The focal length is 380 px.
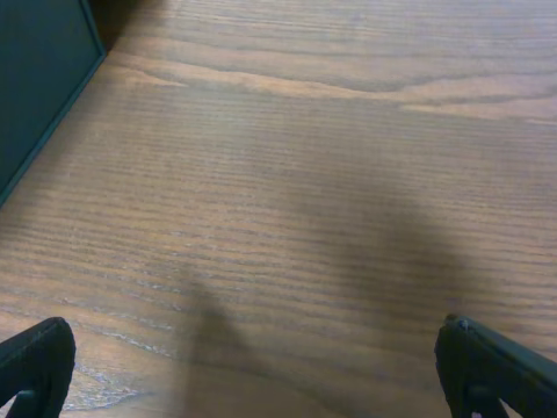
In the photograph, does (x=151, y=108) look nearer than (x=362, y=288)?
No

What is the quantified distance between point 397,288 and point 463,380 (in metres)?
0.088

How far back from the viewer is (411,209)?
7.82 inches

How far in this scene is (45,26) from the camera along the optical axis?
182 mm

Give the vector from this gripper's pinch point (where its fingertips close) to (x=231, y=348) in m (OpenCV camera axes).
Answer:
(-0.012, 0.023, 0.059)

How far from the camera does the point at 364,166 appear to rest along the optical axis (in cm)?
21.3

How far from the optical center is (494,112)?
0.801ft

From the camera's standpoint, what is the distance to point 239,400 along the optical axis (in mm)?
144

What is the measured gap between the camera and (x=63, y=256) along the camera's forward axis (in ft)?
0.560

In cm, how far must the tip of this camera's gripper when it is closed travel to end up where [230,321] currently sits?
6.8

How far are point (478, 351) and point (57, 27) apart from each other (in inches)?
9.13

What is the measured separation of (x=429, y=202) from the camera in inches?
7.94

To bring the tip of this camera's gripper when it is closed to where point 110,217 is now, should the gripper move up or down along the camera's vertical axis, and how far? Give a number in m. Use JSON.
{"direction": "up", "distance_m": 0.030}

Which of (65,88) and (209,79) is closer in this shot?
(65,88)

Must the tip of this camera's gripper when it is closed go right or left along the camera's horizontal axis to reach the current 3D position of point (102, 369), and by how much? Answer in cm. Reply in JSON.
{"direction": "left", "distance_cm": 6.3}

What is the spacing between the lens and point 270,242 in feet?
0.600

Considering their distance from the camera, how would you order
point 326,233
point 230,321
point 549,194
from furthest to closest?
1. point 549,194
2. point 326,233
3. point 230,321

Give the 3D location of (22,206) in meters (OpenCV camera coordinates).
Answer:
(-0.132, -0.002, 0.184)

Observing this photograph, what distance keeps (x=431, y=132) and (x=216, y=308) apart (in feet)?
0.532

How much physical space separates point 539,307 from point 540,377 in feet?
0.416

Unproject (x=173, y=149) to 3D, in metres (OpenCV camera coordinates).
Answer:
(-0.060, -0.034, 0.211)

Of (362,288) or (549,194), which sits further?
(549,194)

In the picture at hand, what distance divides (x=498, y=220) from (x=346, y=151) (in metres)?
0.085

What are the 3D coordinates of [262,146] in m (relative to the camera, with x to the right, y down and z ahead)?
(-0.009, -0.036, 0.216)

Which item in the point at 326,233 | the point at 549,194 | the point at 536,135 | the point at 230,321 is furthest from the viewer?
the point at 536,135

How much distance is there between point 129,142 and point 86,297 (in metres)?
0.094

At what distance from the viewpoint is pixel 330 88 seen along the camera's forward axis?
0.814 feet
